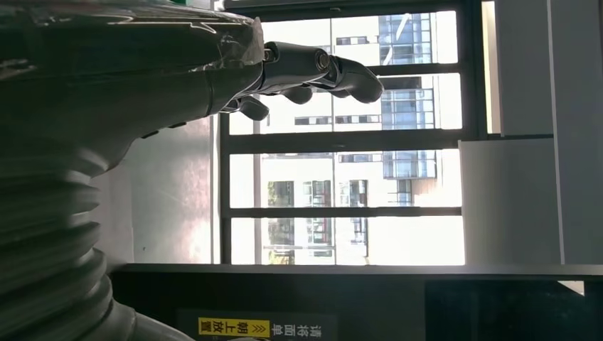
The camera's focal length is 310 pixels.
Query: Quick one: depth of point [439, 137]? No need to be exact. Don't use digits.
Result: One thousand eight hundred twenty-three millimetres
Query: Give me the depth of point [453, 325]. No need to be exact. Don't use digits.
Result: Three hundred twenty-eight millimetres
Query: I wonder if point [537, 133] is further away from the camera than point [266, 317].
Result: Yes
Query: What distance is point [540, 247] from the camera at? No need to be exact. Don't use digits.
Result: One thousand five hundred seventy-eight millimetres
